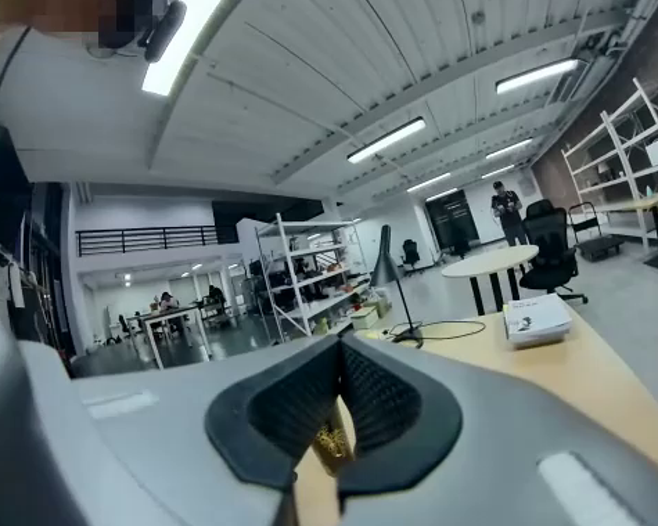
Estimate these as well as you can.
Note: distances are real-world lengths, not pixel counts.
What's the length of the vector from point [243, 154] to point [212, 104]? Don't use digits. ninety-four centimetres
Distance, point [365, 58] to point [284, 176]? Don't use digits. two hundred two centimetres
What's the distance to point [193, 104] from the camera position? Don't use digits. one hundred thirty-five centimetres
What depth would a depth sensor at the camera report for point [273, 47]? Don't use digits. one hundred five centimetres
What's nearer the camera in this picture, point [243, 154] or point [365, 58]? point [365, 58]
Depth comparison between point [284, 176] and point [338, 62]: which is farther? point [284, 176]
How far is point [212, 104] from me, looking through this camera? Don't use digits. one hundred forty-three centimetres
